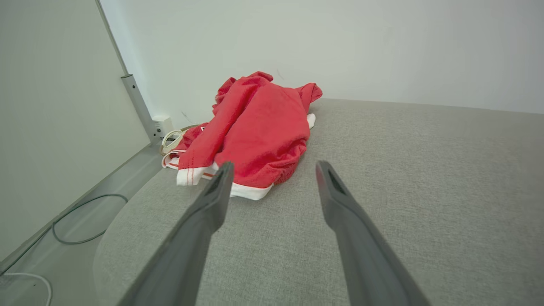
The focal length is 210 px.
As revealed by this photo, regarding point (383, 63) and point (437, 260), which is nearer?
point (437, 260)

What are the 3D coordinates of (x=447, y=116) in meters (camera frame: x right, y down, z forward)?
(0.296, -0.052, 0.339)

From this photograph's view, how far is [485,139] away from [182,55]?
818 mm

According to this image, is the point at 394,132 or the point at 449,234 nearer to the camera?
the point at 449,234

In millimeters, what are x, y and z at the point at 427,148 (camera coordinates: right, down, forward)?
(202, 0, 264)

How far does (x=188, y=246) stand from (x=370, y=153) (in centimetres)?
25.8

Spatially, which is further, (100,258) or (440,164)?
(440,164)

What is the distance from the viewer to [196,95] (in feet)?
2.61

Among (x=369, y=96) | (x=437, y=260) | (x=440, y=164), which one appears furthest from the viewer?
(x=369, y=96)

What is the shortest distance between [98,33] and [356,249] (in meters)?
0.90

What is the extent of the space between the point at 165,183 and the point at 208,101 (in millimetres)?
555

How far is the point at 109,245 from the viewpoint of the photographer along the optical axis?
0.728ft

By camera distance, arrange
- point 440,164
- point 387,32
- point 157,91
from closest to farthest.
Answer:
point 440,164, point 387,32, point 157,91

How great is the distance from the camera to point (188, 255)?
0.06 meters

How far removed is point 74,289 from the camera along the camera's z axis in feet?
1.58

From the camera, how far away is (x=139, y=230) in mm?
228

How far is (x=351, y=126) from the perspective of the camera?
0.33 meters

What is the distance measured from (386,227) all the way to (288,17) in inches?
22.52

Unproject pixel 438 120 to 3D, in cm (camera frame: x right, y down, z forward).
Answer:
(26.9, -4.4, 32.6)

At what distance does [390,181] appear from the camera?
0.748 feet

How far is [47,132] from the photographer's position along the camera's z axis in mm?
554

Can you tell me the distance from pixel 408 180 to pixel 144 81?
3.149ft

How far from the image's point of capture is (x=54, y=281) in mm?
506
